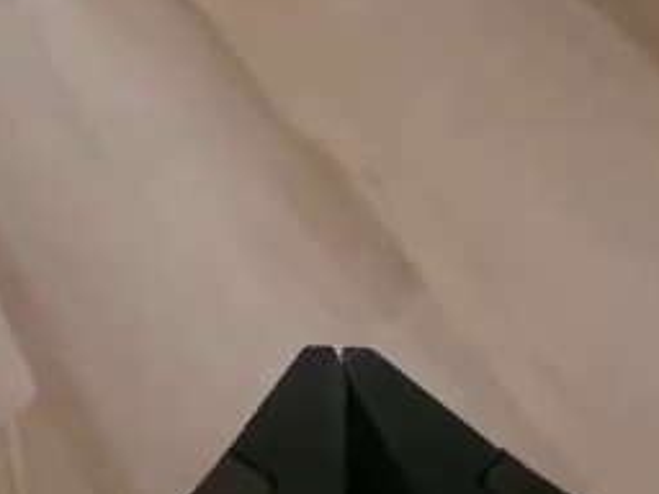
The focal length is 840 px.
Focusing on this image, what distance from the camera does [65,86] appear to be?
362 millimetres

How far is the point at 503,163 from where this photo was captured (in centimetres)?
30.2

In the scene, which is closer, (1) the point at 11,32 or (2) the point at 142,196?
(2) the point at 142,196

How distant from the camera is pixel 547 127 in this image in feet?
0.993

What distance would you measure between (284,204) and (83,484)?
0.126 m

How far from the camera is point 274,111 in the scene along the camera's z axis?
332 mm

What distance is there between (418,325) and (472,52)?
4.19 inches

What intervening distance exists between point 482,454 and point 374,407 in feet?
0.046

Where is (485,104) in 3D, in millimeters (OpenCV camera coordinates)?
(56, -52, 311)

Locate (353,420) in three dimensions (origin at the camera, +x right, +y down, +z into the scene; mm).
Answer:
(2, 17, 85)

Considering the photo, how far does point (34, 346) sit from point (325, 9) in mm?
178

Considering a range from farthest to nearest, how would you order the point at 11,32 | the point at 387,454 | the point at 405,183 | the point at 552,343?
the point at 11,32
the point at 405,183
the point at 552,343
the point at 387,454

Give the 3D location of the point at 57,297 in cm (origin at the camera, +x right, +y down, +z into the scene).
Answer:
(-10.8, 2.0, 32.9)

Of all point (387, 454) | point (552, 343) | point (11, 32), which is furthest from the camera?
point (11, 32)

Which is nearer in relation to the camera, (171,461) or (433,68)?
(171,461)

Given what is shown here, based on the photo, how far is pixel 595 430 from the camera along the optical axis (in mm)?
267

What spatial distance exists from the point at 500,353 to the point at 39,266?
184mm

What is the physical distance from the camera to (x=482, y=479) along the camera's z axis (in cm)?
7.3

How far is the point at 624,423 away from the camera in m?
0.266

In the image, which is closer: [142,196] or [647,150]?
[647,150]

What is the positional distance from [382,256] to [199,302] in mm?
70

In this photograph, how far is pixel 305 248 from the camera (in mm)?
310

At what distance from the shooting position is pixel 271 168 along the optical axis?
0.324 m
